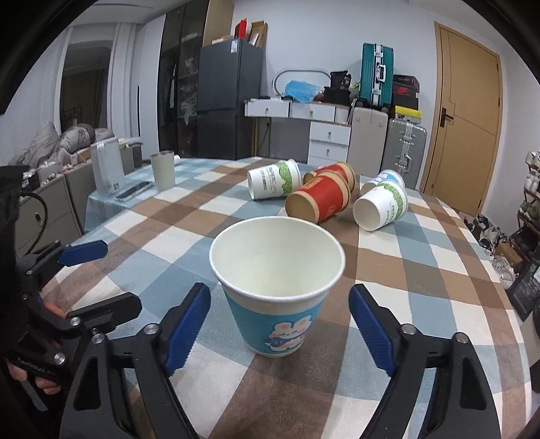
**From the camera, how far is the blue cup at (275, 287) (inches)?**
6.0 in

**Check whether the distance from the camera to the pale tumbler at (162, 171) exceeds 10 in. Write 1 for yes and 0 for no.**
1

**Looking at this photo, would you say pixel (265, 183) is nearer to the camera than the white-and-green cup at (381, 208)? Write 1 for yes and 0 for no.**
0

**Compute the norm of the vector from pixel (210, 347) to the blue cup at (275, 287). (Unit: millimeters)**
71 mm

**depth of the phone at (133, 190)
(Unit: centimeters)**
63.9 cm

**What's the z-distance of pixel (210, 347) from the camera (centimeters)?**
13.7 cm

